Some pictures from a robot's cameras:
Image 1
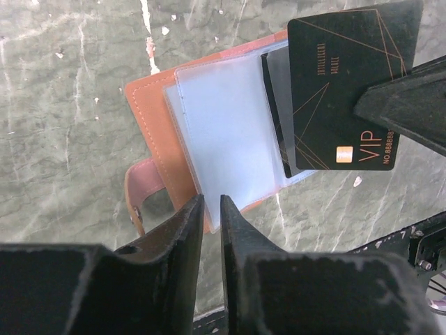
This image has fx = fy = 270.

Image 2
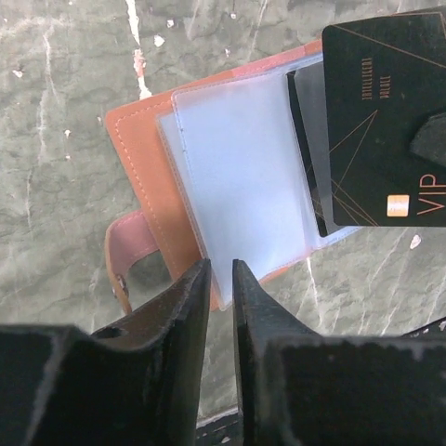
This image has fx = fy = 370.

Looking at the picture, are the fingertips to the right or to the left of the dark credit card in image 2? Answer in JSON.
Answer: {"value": "left"}
